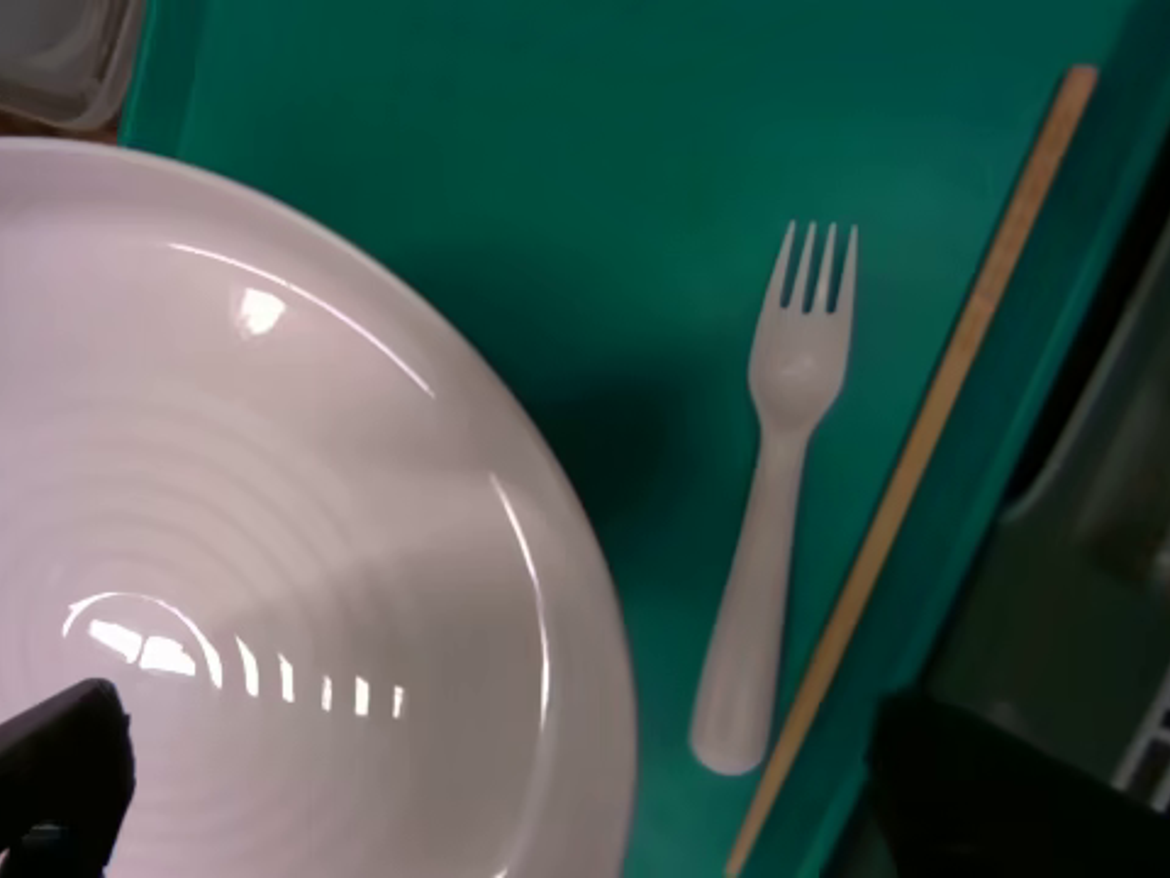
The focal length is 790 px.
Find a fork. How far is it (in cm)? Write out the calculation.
Location: (803, 330)
Edge pixels: (716, 769), (810, 300)
Size in the image = sqrt((810 - 716)^2 + (769 - 300)^2) = 478 px
Physical size: about 13.9 cm
Depth = focal length * physical size / size in the image = 790 * 13.9 / 478 = 23.0 cm
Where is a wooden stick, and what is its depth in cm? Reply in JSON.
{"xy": [1078, 84], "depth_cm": 19.3}
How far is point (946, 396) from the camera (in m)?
0.208
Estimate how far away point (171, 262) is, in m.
0.125
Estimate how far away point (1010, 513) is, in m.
0.191
